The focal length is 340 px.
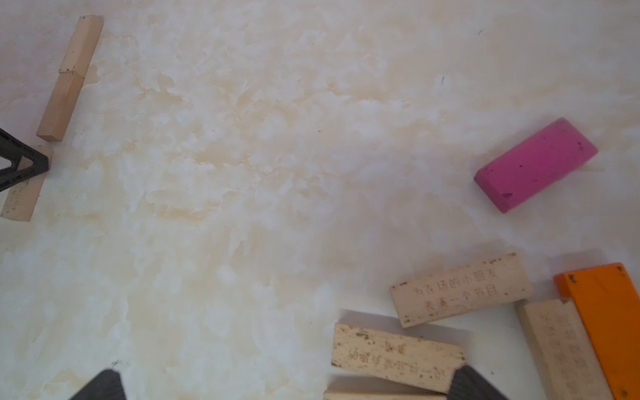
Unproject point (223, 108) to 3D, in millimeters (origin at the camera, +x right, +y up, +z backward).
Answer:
(-92, 80, -307)

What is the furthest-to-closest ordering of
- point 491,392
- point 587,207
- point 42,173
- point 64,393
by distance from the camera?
point 42,173 > point 64,393 > point 587,207 > point 491,392

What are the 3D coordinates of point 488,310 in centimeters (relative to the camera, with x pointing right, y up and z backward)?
(10.1, -6.3, -22.0)

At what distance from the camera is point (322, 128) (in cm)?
28.1

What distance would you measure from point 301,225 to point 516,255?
137 mm

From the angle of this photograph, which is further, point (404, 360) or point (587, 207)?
point (587, 207)

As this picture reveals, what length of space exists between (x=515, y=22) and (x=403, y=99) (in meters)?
0.10

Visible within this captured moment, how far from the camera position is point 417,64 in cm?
28.2

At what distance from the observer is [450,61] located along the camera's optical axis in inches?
10.94

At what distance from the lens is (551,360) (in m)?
0.20

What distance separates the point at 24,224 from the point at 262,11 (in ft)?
1.05

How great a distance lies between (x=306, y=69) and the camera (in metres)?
0.30

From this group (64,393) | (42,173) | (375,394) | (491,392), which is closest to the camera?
(491,392)

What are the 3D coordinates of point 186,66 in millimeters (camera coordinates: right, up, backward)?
(-140, 130, -334)

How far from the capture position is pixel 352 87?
28.8cm

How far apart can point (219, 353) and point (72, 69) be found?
0.34 meters

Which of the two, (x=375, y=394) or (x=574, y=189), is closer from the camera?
(x=375, y=394)

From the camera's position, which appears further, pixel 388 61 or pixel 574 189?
pixel 388 61

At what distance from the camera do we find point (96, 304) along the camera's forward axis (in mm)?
269

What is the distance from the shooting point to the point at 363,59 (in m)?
0.29

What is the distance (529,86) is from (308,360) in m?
0.24

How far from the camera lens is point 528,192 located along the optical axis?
0.22 metres

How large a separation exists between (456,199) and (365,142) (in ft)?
0.25
